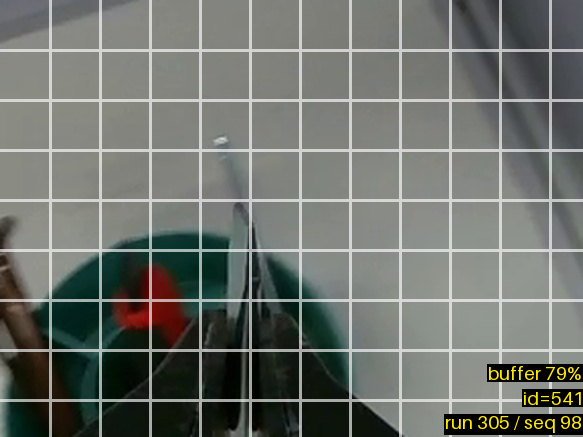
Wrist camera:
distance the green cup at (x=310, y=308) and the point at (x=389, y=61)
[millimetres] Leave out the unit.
203
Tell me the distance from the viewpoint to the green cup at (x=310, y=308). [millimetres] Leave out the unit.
342
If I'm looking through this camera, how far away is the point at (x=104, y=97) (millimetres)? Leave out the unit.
484
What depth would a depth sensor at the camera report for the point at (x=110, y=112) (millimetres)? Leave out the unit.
480
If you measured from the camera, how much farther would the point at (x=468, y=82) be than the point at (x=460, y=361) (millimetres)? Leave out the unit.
69
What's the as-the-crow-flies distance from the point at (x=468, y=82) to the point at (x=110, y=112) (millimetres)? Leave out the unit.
218
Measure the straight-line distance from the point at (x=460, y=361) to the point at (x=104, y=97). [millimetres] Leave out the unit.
259
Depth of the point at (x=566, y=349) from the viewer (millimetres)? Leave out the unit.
422
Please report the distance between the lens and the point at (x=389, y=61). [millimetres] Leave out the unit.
487
